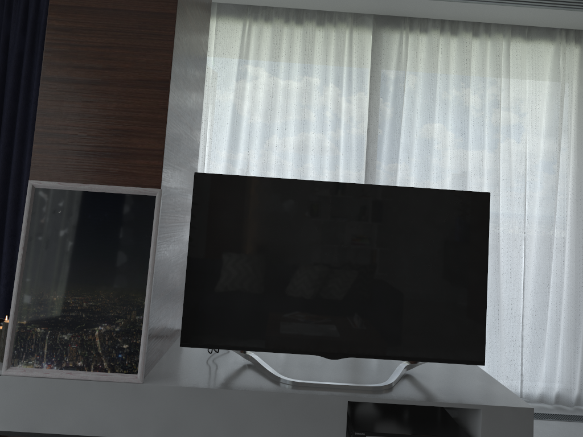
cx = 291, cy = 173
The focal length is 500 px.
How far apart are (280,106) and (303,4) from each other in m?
0.69

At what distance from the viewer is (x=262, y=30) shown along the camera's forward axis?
11.6 ft

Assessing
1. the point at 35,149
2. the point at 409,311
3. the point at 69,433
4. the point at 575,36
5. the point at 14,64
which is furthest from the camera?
the point at 575,36

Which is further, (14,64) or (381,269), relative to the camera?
(14,64)

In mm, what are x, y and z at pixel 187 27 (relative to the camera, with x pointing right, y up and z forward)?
(-454, 641, 2196)

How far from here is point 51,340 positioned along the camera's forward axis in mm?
1819

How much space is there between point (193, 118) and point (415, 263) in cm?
125

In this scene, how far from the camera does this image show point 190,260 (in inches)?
80.3

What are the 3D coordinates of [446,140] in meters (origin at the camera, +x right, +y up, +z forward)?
(1.06, 0.23, 3.45)

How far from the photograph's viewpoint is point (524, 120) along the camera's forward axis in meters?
3.48

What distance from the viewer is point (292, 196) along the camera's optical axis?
207cm

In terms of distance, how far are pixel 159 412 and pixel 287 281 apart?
2.17ft

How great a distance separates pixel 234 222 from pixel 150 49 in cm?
76

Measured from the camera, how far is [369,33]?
11.7 feet

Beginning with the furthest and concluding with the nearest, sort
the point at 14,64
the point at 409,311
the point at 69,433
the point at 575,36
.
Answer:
the point at 575,36 → the point at 14,64 → the point at 409,311 → the point at 69,433

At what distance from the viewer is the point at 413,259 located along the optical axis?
2.06 metres

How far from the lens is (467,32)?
11.5ft

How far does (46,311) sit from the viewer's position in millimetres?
1834

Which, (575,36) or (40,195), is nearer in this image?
(40,195)

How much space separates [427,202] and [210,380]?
111 cm

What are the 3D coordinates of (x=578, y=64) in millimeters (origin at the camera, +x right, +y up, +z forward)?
(2034, 778, 3568)

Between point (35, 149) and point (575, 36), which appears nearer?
point (35, 149)

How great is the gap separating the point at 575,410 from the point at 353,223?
242 cm
